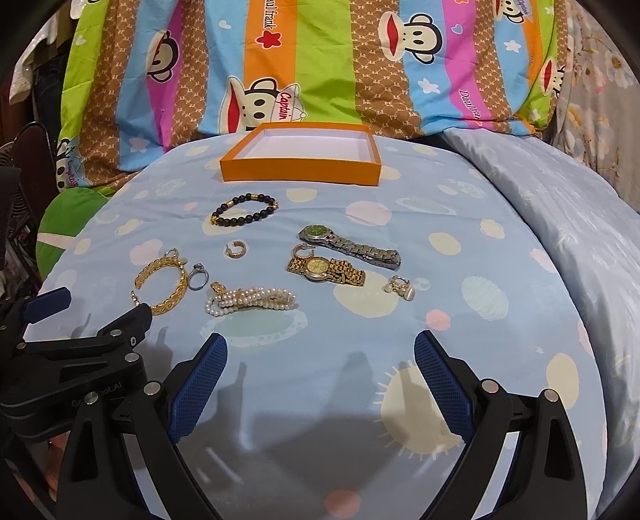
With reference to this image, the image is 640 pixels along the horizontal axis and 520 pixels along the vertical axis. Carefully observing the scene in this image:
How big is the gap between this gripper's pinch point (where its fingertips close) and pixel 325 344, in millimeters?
28

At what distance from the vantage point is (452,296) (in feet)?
0.587

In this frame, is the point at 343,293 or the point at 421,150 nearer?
the point at 343,293

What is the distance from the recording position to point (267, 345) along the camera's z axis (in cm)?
15.4

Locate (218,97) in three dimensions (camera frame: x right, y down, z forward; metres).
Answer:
(-0.263, -0.438, 0.481)

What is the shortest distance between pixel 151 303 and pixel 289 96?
560 mm

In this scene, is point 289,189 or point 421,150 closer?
point 289,189

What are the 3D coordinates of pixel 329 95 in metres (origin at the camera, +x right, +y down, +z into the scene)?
(0.018, -0.427, 0.500)

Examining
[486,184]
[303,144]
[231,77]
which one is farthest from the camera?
[231,77]

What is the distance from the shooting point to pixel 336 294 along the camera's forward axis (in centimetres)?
18.2

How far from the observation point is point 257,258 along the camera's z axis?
20.8 centimetres

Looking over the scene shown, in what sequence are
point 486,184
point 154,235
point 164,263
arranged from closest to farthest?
point 164,263
point 154,235
point 486,184

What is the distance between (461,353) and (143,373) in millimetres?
187

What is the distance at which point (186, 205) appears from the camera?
27.2cm

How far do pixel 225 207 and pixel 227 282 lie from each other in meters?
0.111

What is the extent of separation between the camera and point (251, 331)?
0.160m

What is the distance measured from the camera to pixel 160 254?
0.697ft

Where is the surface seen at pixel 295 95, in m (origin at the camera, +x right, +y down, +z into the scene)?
(-0.064, -0.423, 0.493)

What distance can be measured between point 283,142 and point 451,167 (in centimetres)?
30.7

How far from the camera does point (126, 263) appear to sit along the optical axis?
0.204 meters

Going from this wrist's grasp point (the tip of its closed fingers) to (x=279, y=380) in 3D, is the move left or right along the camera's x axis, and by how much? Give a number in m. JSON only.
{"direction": "left", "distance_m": 0.027}

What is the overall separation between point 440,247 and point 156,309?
259 mm

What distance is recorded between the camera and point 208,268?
7.88 inches

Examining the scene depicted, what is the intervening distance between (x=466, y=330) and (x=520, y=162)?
0.454 metres

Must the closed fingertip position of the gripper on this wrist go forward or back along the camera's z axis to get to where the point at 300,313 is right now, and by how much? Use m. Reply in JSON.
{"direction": "forward", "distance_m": 0.041}

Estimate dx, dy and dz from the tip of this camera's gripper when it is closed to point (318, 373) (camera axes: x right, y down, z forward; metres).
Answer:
(-0.003, 0.026, 0.012)
